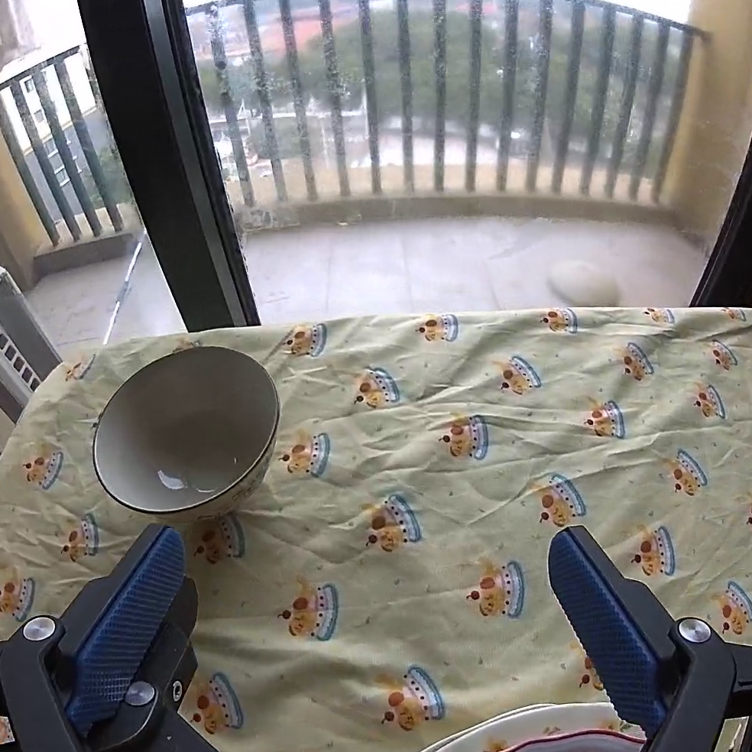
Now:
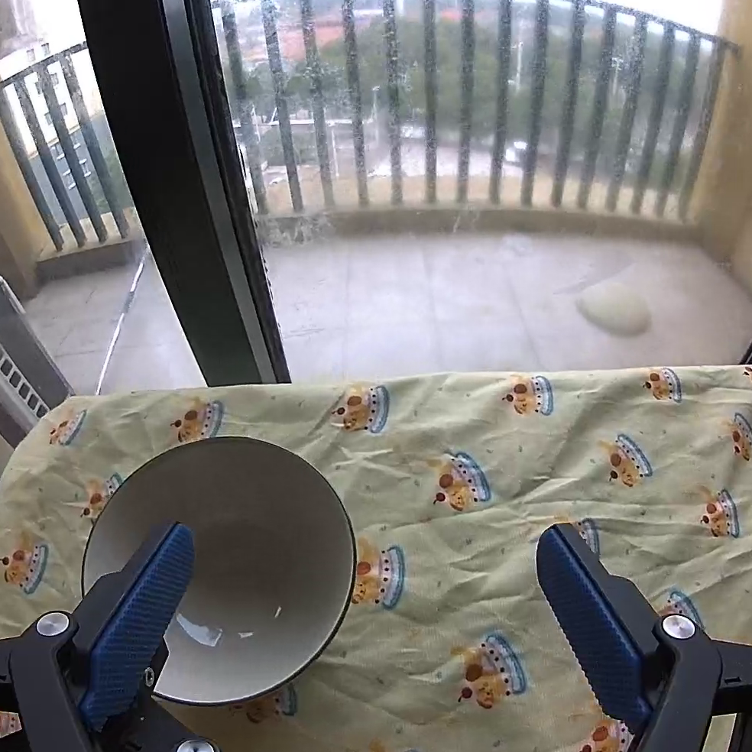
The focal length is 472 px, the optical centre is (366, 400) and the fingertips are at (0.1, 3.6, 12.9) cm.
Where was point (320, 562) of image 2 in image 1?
[256, 432]
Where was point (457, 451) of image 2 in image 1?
[375, 367]
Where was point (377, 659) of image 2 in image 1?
[305, 512]
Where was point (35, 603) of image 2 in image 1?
[51, 495]
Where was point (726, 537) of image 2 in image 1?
[610, 437]
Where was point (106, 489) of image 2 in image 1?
[108, 403]
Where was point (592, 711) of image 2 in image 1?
[479, 563]
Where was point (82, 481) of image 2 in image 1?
[92, 404]
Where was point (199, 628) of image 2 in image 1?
[169, 478]
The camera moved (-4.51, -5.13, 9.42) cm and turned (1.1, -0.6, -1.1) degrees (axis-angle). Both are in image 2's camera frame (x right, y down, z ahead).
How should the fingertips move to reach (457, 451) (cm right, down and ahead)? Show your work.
In image 1: (375, 367)
Lens distortion: small
Without the rotation = (375, 367) rotated by (-1.1, 0.6, 1.1) degrees = (380, 376)
Shift in x = 380 - 457 = -77 px
Pixels from centre = 380 - 366 = 14 px
Depth = (focal length * move right - pixels from centre * move ahead) / shift = (472 * (-4.51) - 14 * 9.42) / (-77) = (-2128.72 - 131.88) / (-77) = -2260.6 / (-77) = 29.4 cm
Right of the camera = (x - centre x) * depth / focal length = (457 - 366) * 29.4 / 472 = 5.7 cm
Down from the camera = (y - centre y) * depth / focal length = (451 - 400) * 29.4 / 472 = 3.2 cm
From the fingertips = (right, down, depth) - fingertips = (5.7, 3.2, 29.4) - (0.1, 3.6, 12.9) = (5.6, -0.4, 16.5) cm
Between the fingers? no
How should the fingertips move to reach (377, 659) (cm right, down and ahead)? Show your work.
In image 1: (305, 512)
Lens distortion: too large to triangulate
Depth by eye: about 21.6 cm
Right of the camera: about 0.6 cm
Down from the camera: about 13.3 cm
From the fingertips = (right, down, depth) - fingertips = (0.6, 13.3, 21.6) - (0.1, 3.6, 12.9) = (0.5, 9.7, 8.7) cm
Between the fingers? no
